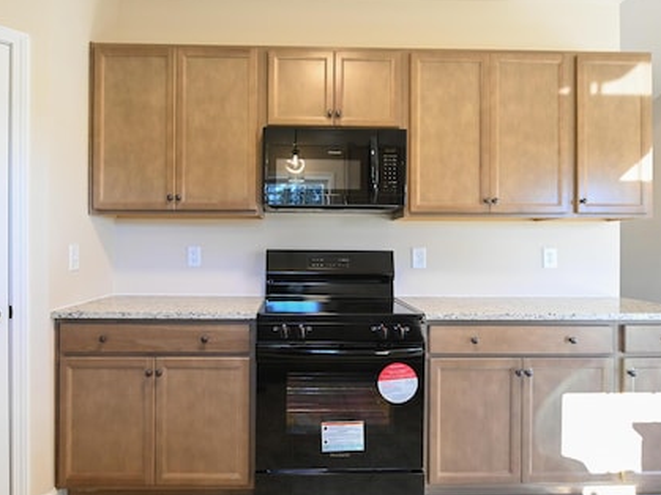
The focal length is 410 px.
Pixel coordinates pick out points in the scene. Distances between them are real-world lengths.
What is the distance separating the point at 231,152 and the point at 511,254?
1.82m

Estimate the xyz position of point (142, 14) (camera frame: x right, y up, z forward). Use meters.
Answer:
(-1.15, 1.42, 2.45)

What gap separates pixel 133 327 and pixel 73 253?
1.73 ft

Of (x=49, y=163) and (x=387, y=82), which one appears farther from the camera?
(x=387, y=82)

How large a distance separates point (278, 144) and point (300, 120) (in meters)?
0.20

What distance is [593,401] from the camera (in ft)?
6.71

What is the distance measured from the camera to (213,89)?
218 cm

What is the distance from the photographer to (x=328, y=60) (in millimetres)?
2232

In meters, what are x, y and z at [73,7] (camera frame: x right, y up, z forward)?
(-1.29, 1.20, 1.98)

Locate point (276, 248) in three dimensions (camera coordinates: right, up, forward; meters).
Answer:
(-0.34, -0.01, 2.51)

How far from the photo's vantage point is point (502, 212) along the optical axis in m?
2.31

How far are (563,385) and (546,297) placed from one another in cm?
73

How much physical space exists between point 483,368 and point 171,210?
178cm

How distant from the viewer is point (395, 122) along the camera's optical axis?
2258 millimetres

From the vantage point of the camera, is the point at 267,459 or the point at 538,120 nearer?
the point at 267,459

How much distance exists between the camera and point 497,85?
2301 mm

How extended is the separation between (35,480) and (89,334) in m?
0.67

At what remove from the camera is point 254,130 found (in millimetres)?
2193

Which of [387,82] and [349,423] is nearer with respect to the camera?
[349,423]

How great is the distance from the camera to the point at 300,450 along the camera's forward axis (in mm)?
1878

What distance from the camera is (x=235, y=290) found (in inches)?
98.6
